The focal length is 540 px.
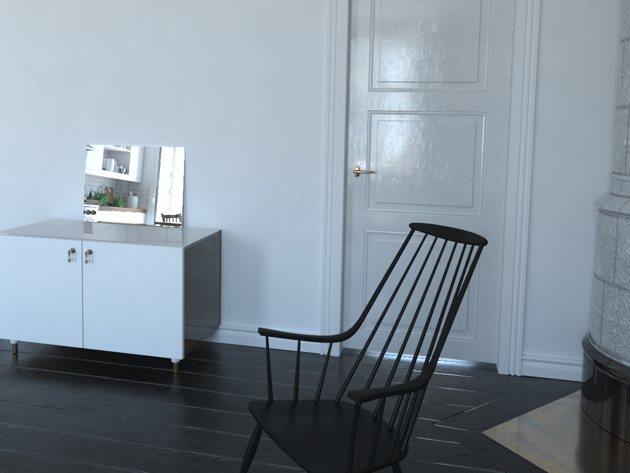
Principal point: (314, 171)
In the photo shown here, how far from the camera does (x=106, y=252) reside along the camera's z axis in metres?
2.97

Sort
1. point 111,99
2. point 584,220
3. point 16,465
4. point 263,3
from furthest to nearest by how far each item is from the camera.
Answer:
point 111,99
point 263,3
point 584,220
point 16,465

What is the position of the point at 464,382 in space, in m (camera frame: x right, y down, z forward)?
(0.82, 1.16, 2.99)

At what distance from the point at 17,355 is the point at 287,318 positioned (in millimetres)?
1612

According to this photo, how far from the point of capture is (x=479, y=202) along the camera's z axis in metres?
3.14

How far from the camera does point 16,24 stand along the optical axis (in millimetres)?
3624

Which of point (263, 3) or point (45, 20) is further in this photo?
point (45, 20)

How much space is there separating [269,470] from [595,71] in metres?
2.53

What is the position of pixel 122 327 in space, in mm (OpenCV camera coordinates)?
(-1059, 859, 2984)

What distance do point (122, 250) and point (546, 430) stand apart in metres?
2.30

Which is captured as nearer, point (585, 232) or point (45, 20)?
point (585, 232)

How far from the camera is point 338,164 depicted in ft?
10.5

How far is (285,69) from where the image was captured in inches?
129

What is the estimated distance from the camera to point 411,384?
1710mm

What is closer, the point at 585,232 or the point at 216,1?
the point at 585,232

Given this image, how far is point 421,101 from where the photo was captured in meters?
3.16

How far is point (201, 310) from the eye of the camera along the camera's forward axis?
9.37 metres

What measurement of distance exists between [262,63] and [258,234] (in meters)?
1.05

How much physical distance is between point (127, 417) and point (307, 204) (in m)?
1.47

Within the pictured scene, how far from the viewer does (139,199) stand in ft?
11.4

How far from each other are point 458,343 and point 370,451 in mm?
1640

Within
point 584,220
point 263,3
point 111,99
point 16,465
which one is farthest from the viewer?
point 111,99

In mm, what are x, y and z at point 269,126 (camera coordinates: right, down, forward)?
(-280, -276, 3311)
